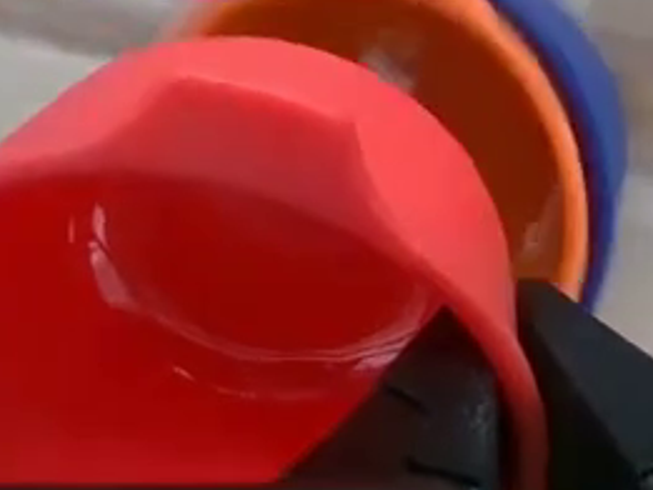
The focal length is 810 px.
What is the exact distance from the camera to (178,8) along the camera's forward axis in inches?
7.98

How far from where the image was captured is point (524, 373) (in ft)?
0.26

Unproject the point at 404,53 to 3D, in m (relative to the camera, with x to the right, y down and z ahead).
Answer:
(0.013, -0.033, 0.137)

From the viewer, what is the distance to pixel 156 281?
0.409 ft

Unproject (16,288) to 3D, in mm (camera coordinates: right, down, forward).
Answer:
(-40, 5, 113)

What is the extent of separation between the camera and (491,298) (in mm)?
86

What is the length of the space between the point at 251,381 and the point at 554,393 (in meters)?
0.06

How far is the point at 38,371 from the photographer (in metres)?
0.12

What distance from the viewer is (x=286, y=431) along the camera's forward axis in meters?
0.12

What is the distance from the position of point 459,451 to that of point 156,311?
0.07m

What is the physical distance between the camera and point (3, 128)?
0.800ft

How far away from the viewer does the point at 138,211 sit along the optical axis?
0.392 feet

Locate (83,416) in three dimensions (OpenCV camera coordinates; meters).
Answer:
(-0.033, 0.023, 0.118)

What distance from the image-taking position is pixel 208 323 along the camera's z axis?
127mm
